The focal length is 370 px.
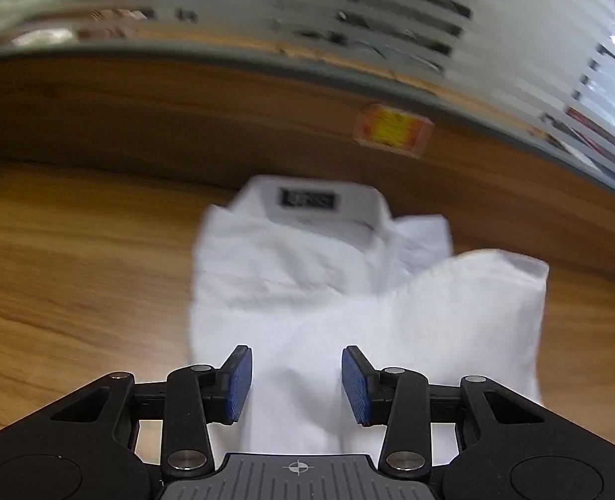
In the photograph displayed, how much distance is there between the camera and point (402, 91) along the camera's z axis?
286 millimetres

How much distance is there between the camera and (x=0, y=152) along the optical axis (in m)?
0.315

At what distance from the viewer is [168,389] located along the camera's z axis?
84 millimetres

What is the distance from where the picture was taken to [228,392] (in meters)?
0.092

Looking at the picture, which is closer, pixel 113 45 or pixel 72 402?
pixel 72 402

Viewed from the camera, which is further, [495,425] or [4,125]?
[4,125]

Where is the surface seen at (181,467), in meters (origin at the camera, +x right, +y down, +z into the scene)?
(-0.022, 0.039, 0.056)

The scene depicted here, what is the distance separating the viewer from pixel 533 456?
53 millimetres

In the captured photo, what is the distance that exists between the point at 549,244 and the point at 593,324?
12.0cm

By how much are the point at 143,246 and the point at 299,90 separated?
0.597ft

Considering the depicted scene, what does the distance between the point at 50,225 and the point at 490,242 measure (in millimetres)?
451

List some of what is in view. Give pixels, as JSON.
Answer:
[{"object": "white collared shirt", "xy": [352, 315]}]

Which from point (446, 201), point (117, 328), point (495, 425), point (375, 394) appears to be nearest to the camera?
point (495, 425)

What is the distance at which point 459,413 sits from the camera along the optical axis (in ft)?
0.282

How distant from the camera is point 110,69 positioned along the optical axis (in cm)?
26.5

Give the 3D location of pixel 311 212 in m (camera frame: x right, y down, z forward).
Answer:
(0.004, -0.034, 0.335)

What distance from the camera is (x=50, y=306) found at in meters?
0.231

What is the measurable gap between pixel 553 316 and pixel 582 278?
5.17 inches
